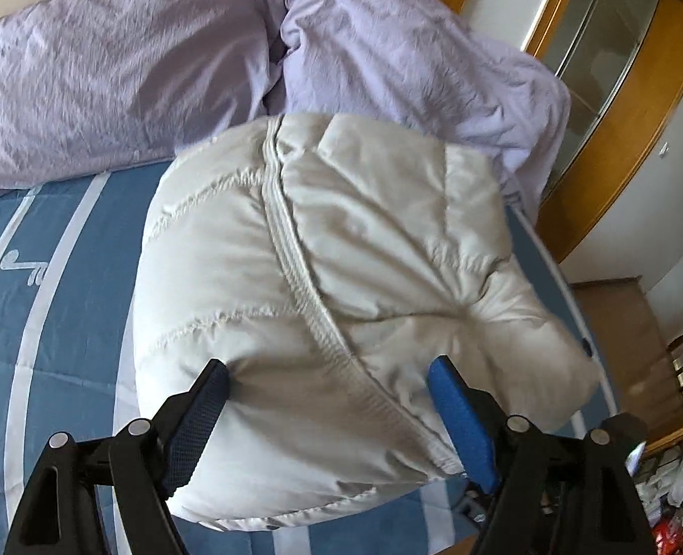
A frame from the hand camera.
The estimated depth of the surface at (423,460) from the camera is 10.9 cm.
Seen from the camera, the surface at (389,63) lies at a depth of 37.6 cm.
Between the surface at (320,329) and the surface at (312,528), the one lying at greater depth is the surface at (312,528).
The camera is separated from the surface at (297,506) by 10.1 cm.
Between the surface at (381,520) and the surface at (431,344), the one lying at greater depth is the surface at (381,520).
